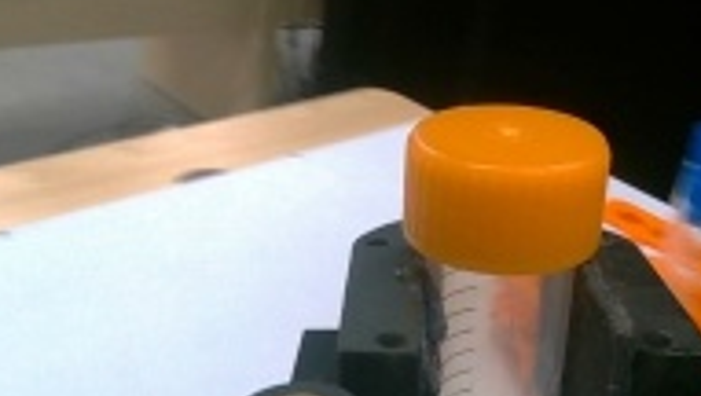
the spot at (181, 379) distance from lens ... 0.341 m
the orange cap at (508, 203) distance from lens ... 0.083 m
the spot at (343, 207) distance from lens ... 0.495 m
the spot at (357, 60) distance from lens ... 1.558 m
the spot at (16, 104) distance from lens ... 2.108 m
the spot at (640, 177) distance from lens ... 1.226 m
